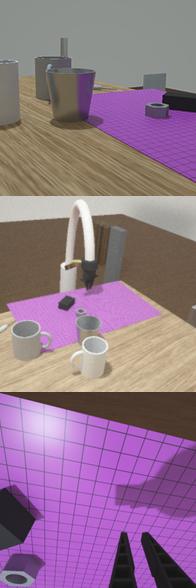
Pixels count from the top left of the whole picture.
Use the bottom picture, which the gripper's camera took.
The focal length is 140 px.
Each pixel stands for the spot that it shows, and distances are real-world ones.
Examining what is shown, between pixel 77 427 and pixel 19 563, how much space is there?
171mm

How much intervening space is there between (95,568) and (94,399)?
940mm

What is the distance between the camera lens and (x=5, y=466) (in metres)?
0.116

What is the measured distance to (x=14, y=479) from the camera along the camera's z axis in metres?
0.123

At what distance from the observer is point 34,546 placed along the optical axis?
17.2cm

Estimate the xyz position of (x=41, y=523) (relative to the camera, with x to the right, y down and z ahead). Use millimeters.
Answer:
(-60, 36, 151)

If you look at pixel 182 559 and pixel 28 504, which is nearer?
pixel 28 504

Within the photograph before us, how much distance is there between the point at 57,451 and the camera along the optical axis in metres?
0.108

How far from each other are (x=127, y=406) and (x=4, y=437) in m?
0.950

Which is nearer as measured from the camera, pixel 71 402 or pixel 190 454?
pixel 190 454

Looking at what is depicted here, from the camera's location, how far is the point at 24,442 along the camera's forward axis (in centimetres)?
10.5

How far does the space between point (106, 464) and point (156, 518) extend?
0.082 meters

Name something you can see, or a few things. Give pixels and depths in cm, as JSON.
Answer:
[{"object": "nut", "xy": [21, 568], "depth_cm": 16.8}]

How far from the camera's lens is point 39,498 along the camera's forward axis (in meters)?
0.133

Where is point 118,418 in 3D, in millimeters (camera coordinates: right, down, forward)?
(134, -470, 915)

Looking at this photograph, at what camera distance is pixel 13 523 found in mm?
122

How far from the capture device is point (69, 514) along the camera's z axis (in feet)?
0.474

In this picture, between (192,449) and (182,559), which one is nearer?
(192,449)
